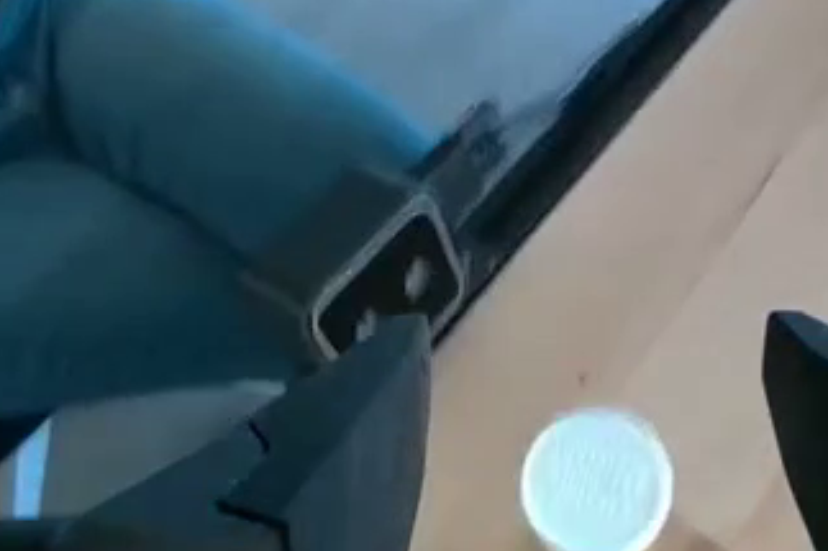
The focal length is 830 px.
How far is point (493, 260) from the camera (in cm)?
24.9
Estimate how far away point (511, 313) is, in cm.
23.8
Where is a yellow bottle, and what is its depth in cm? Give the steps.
Position in the image: (596, 506)
Opposite edges: (518, 489), (664, 526)
Size in pixels = sqrt((664 - 518)^2 + (526 - 489)^2) = 151 px
Physical size: about 2.6 cm
Distance = focal length * physical size / size in pixels = 830 * 2.6 / 151 = 14.3 cm
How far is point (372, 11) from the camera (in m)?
1.545
